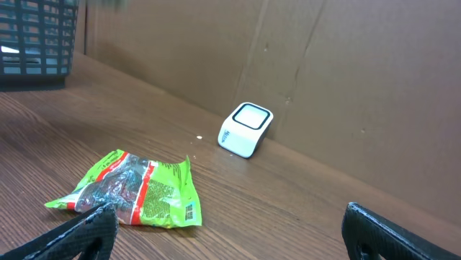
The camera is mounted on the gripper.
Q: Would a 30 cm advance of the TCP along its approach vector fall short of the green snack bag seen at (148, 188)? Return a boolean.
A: false
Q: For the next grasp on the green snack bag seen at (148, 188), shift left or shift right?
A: left
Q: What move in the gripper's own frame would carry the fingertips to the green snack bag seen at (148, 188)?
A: 11.0 cm left, then 13.2 cm down, then 18.0 cm forward
